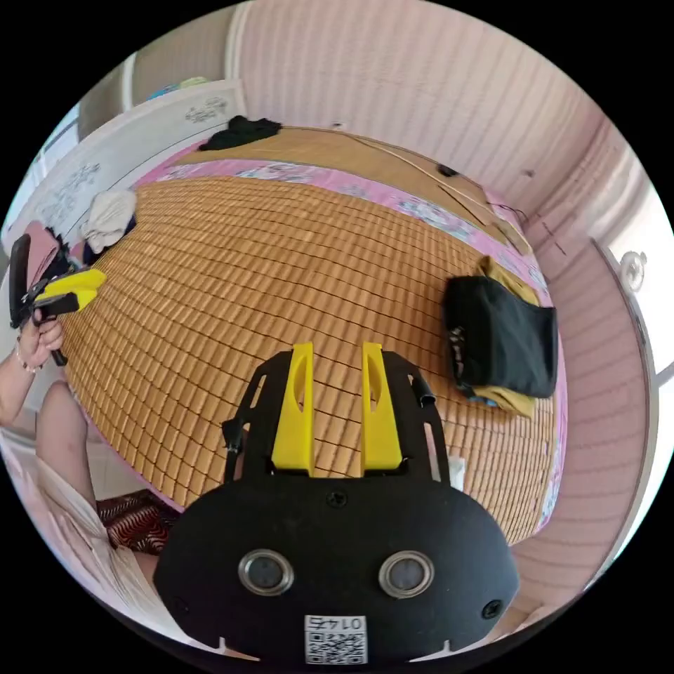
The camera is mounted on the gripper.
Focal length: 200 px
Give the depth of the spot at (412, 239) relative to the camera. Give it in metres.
That's 0.478 m.
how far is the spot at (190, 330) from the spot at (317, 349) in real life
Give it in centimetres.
roughly 24.0 cm
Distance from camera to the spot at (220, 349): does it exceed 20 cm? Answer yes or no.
Yes.
